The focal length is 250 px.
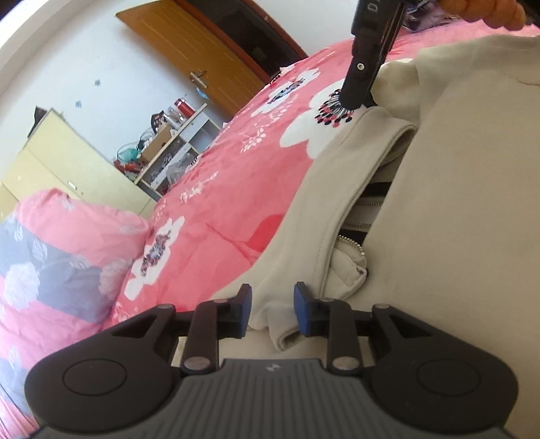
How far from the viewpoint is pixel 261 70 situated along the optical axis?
2.317 metres

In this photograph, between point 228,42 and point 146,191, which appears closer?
point 146,191

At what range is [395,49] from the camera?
335 millimetres

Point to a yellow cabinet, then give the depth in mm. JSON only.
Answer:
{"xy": [60, 158], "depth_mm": 1365}

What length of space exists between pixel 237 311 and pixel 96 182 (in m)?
2.012

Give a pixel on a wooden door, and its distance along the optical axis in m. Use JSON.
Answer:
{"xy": [202, 50], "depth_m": 1.849}

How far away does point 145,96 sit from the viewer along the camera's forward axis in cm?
190.9

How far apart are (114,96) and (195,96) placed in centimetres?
81.4

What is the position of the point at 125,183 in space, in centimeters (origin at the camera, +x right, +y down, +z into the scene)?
(-112.9, -36.8, 167.9)

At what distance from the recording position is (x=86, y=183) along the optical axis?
1.516m

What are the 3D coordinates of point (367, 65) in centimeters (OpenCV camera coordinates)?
(5.8, -10.2, 12.2)

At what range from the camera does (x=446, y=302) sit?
9.2 centimetres

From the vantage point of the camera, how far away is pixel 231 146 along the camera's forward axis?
0.604 meters

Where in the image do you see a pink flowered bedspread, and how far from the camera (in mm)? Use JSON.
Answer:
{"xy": [236, 188], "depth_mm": 388}

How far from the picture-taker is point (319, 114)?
1.148 ft

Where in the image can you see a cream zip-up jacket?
(455, 202)

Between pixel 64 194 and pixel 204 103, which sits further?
pixel 204 103

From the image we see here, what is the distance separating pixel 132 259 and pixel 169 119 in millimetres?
1645

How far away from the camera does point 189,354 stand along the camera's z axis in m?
0.062

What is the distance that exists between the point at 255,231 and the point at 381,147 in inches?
6.28

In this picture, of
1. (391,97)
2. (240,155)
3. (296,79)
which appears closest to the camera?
(391,97)
